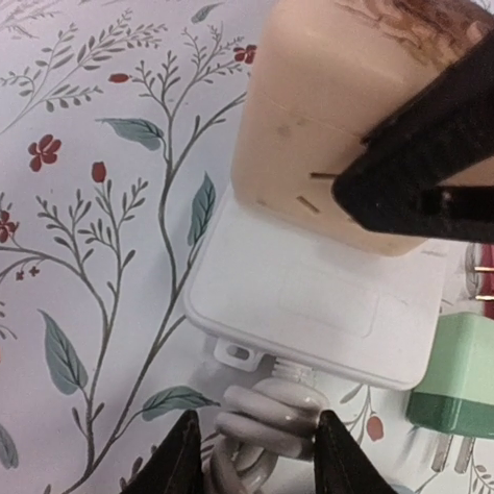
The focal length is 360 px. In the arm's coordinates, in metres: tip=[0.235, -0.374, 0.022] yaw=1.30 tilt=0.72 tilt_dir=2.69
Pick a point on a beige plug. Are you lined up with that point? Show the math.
Beige plug: at (339, 63)
Spot straight below the gripper: (259, 428)
Offset right in the picture ≈ 0.001 m
Offset up in the picture ≈ 0.065 m
Picture right, in the arm's axes = (cos(yaw), sin(yaw)) = (cos(1.30), sin(1.30)) = (0.267, 0.964)
Picture up, in the arm's axes = (-sin(yaw), cos(yaw)) = (-0.964, 0.267)
Move = offset right × picture right + offset up × picture up = 0.001 × (0.267, 0.964) + 0.065 × (-0.964, 0.267) = (-0.062, 0.018) m
Goal = tip + move = (0.235, -0.374) + (-0.062, 0.018) = (0.173, -0.356) m
Length of the move = √((-0.062)² + 0.018²) = 0.065 m
Lined up (within 0.02 m)? 0.065 ≥ 0.02, so no
